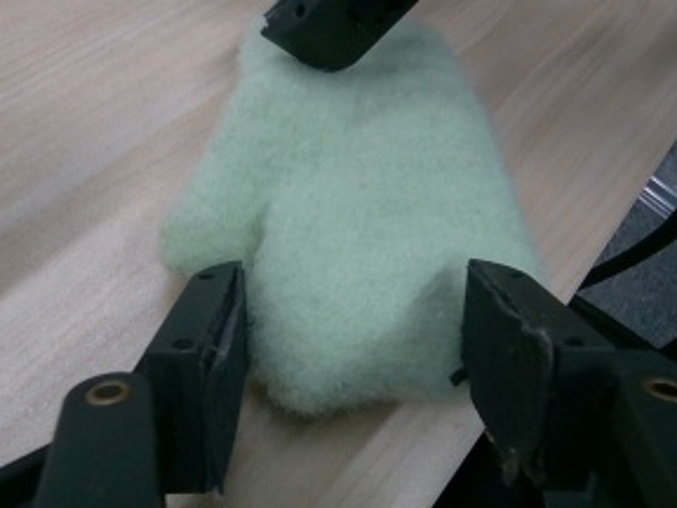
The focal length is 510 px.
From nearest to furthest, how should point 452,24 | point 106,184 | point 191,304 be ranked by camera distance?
point 191,304 < point 106,184 < point 452,24

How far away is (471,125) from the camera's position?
0.121 meters

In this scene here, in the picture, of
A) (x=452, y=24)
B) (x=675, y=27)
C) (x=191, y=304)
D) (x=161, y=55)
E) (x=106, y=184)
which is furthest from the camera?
(x=675, y=27)

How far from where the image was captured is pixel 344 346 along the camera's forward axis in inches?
3.48

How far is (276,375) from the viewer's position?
87 mm

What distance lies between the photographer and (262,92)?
10.5 centimetres

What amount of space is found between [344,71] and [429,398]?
2.94 inches

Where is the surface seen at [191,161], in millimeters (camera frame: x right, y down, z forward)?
(-38, -24, 132)

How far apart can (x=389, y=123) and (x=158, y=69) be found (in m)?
0.072

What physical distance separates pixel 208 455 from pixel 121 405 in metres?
0.014

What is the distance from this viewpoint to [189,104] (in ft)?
0.458

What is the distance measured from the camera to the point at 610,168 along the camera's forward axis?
6.68 inches

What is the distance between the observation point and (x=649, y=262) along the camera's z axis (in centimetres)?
112.7

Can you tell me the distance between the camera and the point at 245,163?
0.100 metres

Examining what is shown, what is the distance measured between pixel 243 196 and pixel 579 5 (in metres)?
0.180

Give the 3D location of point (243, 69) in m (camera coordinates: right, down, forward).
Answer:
(-0.022, -0.043, 0.119)

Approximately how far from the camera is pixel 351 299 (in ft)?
0.306

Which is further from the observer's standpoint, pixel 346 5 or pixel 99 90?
pixel 99 90

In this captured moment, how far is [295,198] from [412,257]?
26 mm

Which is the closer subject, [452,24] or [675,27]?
[452,24]

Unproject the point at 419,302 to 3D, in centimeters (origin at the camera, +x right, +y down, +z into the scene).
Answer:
(1.5, 0.9, 9.6)

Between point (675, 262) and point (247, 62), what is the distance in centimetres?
127.8
